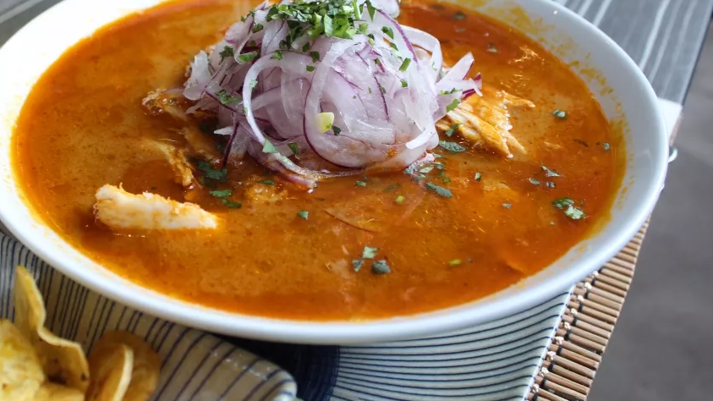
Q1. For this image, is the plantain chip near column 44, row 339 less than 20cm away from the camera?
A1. no

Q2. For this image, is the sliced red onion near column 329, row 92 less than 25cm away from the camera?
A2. no

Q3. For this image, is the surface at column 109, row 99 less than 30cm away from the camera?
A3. no

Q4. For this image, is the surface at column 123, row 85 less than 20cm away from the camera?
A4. no

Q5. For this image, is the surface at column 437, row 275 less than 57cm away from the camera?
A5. yes

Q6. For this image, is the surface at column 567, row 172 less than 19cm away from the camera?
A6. no

